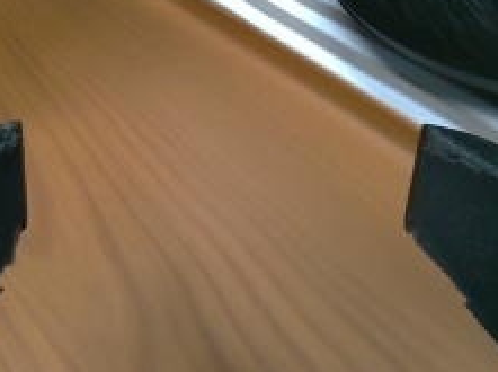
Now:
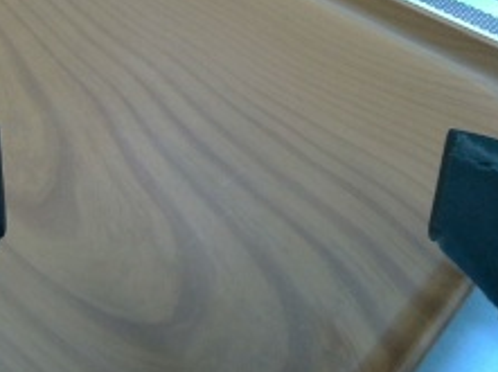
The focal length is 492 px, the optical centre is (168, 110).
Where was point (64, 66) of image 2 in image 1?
[137, 224]
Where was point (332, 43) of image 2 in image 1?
hidden
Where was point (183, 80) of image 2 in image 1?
[263, 254]
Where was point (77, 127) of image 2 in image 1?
[152, 306]
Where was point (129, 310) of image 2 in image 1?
out of view
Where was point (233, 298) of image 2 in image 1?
out of view
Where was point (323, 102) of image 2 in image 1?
[417, 299]
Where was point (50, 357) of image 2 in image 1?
out of view
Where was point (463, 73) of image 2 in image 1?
out of view
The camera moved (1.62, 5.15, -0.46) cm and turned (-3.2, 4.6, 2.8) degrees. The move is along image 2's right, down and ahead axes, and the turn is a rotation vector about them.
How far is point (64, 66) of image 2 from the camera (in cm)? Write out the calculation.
Match in image 1: (137, 224)
Lens distortion: small
Without the rotation = (137, 224) rotated by (3.2, -4.6, -2.8) degrees = (103, 198)
Disparity in y = 198 − 66 = 132 px
Pixels from centre = 198 − 110 = 88 px
Depth = (focal length × move down − pixels from centre × move ahead) / disparity = (492 × 5.15 − 88 × (-0.46)) / 132 = (2533.8 − (-40.48)) / 132 = 2574.28 / 132 = 19.5 cm
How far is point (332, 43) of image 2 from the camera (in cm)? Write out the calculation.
Match in image 1: hidden, so can't triangulate
Depth ≈ 19.1 cm
